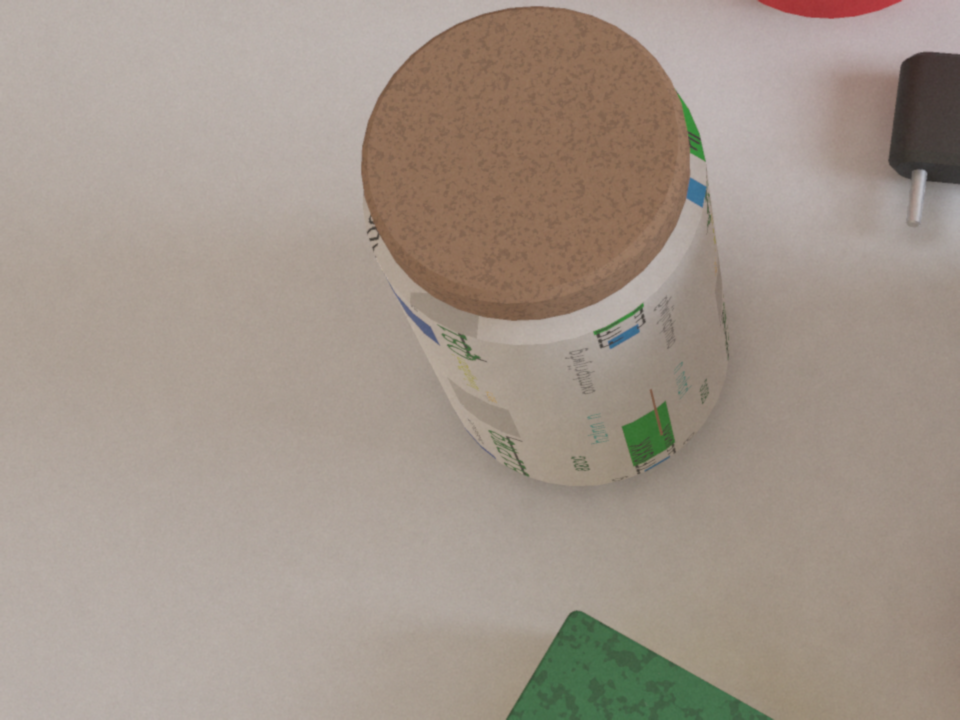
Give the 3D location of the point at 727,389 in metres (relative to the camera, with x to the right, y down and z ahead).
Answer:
(0.073, 0.009, 0.613)

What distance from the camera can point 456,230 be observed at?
489mm

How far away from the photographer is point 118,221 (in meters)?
0.666

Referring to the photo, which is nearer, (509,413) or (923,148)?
(509,413)

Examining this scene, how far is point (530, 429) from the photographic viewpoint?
56.0cm

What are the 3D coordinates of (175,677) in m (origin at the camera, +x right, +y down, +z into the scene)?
(-0.089, 0.093, 0.609)

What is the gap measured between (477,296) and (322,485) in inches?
6.12

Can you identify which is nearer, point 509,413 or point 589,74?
point 589,74

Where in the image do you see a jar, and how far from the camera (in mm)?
[551, 241], 484 mm

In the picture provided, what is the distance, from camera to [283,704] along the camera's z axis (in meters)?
0.601

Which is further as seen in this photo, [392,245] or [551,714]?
[551,714]

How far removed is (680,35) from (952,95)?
90 mm

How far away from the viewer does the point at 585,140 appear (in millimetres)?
492

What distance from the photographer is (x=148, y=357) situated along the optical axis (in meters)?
0.647

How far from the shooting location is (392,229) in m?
0.492

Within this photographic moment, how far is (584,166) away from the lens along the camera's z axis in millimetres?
490

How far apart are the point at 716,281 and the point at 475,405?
0.238 feet

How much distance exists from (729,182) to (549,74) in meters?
0.150
